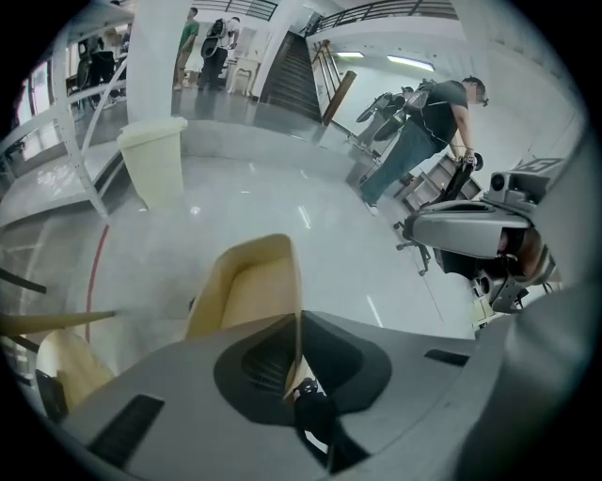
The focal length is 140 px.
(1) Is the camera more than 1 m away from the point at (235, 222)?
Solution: no
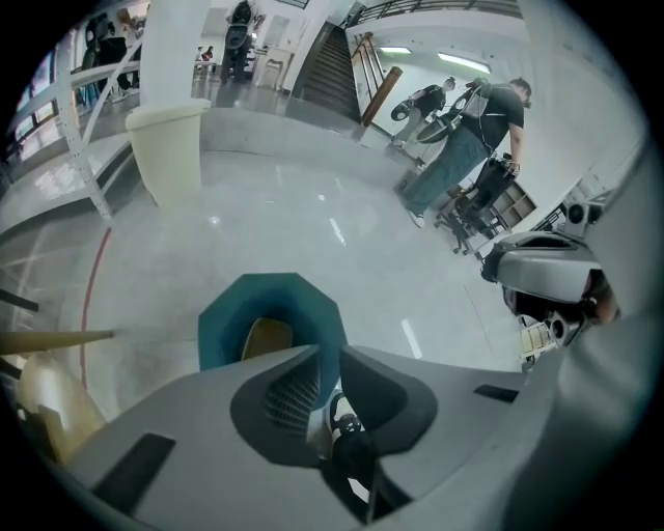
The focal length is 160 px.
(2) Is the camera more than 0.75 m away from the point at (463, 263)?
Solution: yes
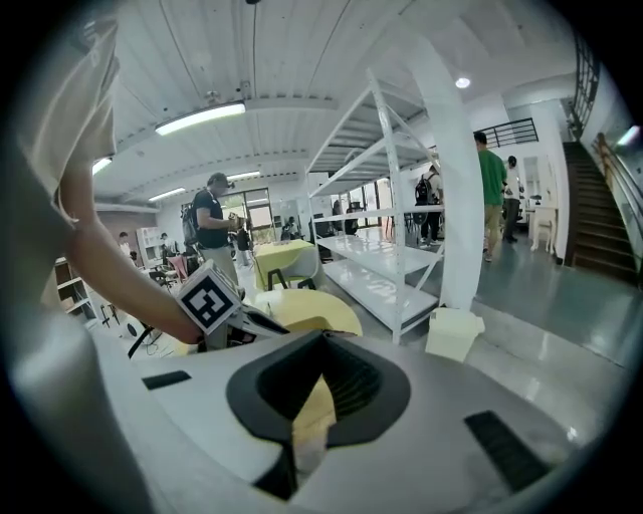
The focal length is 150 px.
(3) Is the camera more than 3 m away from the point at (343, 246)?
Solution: no
